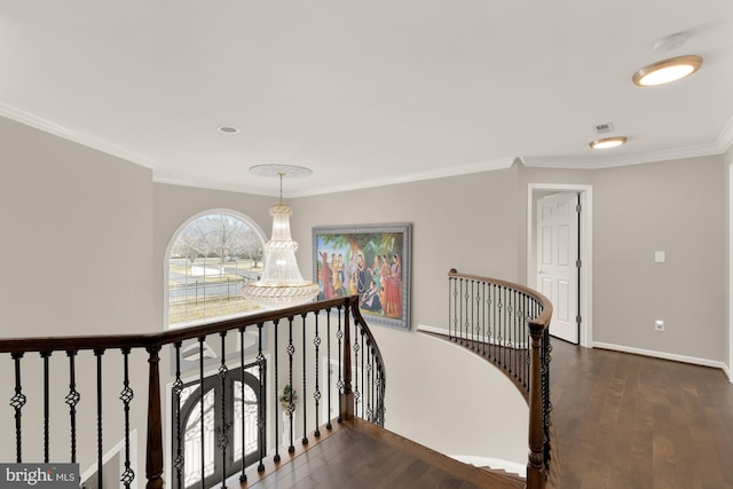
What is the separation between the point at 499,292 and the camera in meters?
3.93

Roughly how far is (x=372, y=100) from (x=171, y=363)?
5.13 metres

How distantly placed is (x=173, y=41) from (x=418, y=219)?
12.3 feet

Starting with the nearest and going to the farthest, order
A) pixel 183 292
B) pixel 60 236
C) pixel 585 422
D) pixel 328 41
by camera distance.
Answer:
pixel 328 41 < pixel 585 422 < pixel 60 236 < pixel 183 292

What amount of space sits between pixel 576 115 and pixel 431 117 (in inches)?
45.9

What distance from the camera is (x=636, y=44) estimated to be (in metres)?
1.74

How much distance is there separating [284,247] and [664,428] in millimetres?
3797

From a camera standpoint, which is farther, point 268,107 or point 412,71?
point 268,107

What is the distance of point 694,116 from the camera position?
2.74 m

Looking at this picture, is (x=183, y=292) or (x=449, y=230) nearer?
(x=449, y=230)

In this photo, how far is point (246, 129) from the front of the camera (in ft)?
10.0

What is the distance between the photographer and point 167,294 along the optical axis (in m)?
5.15

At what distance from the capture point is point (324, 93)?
7.60 ft

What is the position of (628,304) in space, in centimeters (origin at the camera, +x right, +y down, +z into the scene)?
(309, 70, 396)

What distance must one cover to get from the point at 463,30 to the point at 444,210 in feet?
10.4

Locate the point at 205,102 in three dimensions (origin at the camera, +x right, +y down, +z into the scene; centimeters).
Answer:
(-119, -105, 248)

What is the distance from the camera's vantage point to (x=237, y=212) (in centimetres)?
607

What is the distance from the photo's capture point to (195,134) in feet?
10.5

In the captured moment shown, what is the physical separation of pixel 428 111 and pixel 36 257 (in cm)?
342

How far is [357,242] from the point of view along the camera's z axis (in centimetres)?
575

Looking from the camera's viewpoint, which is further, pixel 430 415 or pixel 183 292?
pixel 183 292

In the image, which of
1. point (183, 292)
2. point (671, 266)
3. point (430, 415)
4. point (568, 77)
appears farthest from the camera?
point (183, 292)

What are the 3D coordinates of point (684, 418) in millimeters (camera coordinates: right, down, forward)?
(2406, 1318, 2541)
